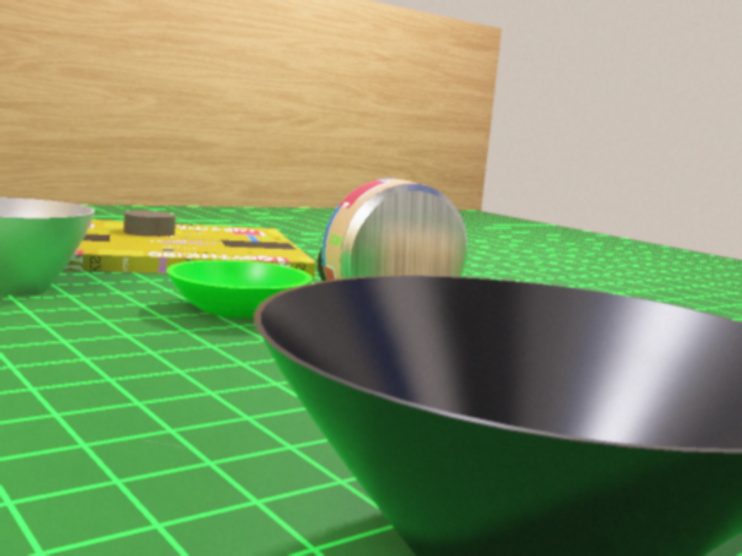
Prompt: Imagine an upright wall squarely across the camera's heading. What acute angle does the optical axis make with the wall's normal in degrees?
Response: 10

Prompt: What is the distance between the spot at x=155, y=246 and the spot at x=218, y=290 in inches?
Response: 7.4

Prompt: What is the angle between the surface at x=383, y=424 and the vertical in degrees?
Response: 31

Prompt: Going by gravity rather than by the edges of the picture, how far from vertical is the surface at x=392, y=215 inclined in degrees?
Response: 0

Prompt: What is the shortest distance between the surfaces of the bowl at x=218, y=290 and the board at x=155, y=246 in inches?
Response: 2.6

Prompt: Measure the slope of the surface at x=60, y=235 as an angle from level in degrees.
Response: 69

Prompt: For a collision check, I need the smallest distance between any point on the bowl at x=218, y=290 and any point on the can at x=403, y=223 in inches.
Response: 0.3

